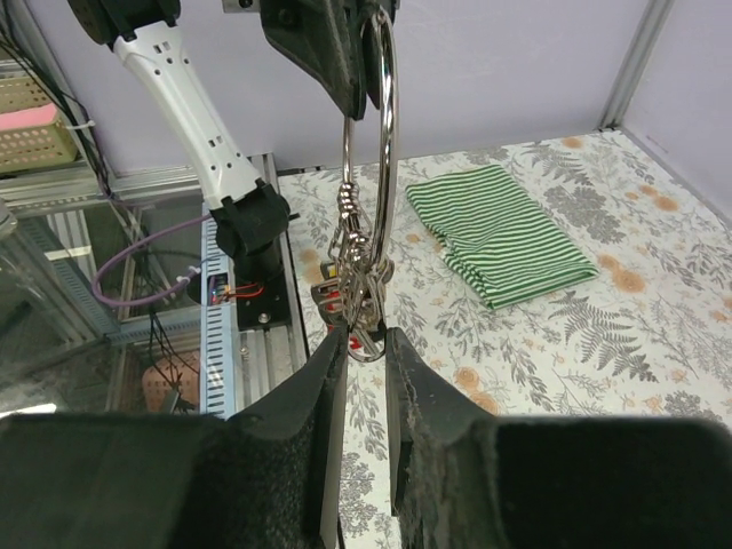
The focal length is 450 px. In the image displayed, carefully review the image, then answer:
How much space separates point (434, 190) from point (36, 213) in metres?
0.693

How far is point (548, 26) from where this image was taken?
78.8cm

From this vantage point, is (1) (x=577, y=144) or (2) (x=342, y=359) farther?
(1) (x=577, y=144)

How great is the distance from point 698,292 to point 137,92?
901mm

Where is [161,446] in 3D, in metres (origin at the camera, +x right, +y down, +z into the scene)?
(-0.015, 0.012, 0.033)

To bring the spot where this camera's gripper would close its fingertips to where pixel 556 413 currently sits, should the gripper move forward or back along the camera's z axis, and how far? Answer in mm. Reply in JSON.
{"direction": "forward", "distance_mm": 360}

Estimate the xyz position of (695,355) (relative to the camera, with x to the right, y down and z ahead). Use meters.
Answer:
(0.412, 0.096, 0.560)

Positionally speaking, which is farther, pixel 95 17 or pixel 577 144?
pixel 577 144

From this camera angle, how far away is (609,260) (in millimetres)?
669

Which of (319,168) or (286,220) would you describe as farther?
(319,168)

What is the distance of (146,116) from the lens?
2.438 feet

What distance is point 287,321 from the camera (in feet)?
1.939

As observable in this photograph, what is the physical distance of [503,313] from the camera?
60.3 centimetres

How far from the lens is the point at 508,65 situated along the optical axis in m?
0.827

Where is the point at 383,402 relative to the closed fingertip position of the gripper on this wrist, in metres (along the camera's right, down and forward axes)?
(0.017, 0.123, 0.369)

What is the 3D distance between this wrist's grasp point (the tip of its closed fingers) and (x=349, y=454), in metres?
0.371

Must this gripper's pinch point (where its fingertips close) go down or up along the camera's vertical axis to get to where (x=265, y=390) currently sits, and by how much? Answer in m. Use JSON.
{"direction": "down", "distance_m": 0.112}

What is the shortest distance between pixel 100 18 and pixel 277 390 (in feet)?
1.631

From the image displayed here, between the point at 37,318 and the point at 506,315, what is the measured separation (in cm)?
65.6

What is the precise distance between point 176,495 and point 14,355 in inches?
28.17

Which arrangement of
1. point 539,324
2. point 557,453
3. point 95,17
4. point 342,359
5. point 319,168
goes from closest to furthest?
1. point 557,453
2. point 342,359
3. point 95,17
4. point 539,324
5. point 319,168

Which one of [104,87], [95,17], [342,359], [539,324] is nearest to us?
[342,359]

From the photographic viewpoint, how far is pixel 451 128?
0.897 meters

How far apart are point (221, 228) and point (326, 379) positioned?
19.08 inches

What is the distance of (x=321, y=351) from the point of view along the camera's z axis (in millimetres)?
117

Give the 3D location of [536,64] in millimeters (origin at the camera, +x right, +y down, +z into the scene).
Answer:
(315, -406, 838)

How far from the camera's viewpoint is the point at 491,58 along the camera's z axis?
0.809m
